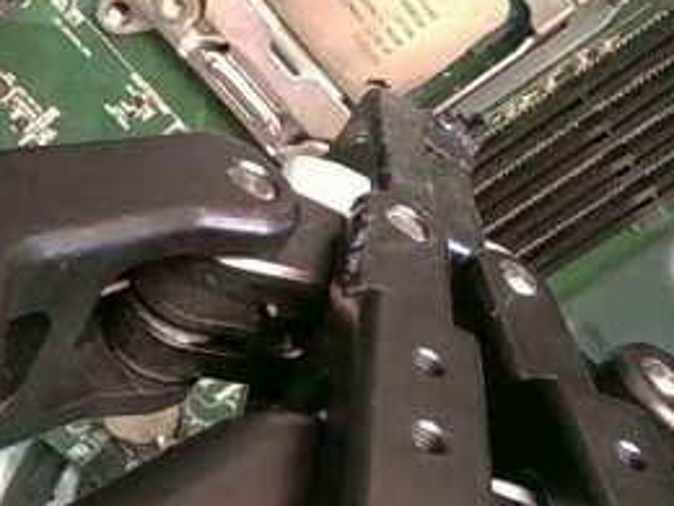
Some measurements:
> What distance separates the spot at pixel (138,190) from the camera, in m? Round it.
0.10
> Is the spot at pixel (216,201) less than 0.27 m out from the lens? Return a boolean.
true
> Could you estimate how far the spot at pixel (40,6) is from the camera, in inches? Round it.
8
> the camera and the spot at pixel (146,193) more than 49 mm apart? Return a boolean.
true
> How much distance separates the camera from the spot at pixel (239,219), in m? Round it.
0.11
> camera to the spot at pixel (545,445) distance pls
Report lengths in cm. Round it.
10
